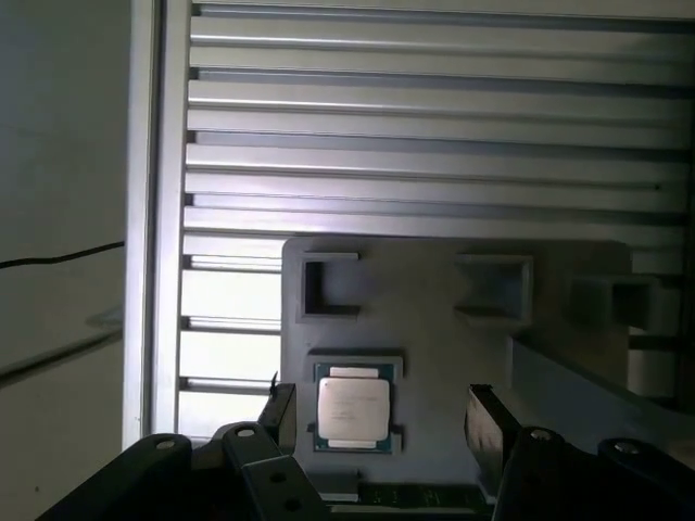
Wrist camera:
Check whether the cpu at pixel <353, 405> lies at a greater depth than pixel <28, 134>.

No.

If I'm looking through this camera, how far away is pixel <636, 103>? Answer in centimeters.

~26.7 centimeters.

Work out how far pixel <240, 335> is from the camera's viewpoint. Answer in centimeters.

~27.6 centimeters.

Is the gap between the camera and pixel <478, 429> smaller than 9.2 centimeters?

No.

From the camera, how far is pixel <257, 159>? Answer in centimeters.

~27.2 centimeters.

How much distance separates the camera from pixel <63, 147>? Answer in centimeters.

~110.5 centimeters.

